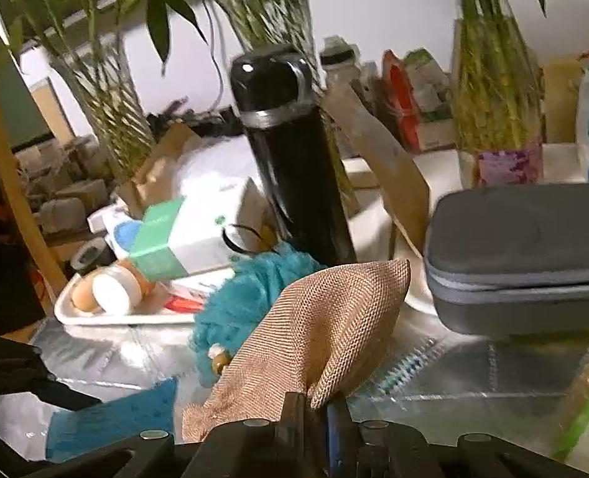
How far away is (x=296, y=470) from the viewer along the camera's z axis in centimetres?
8.6

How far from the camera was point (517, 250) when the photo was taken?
30.9 centimetres

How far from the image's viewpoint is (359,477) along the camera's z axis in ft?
0.27

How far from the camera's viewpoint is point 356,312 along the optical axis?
132 mm

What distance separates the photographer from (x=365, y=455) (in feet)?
0.27

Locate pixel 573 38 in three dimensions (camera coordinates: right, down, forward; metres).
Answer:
(0.545, -0.420, 0.752)

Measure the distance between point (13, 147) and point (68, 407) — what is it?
715mm

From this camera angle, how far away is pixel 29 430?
406 mm

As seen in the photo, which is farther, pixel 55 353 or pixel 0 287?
pixel 0 287

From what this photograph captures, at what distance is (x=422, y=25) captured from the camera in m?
0.87

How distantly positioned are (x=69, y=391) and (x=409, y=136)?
65.8cm

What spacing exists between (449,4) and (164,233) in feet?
2.43

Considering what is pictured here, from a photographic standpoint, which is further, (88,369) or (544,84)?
(544,84)

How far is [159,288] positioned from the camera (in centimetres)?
52.8

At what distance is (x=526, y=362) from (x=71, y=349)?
0.48 meters

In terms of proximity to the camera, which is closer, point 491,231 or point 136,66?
point 491,231

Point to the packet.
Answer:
(109, 417)

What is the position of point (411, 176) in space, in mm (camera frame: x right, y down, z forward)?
(111, -61, 436)

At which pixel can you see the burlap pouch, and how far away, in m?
[321, 333], 0.134 m
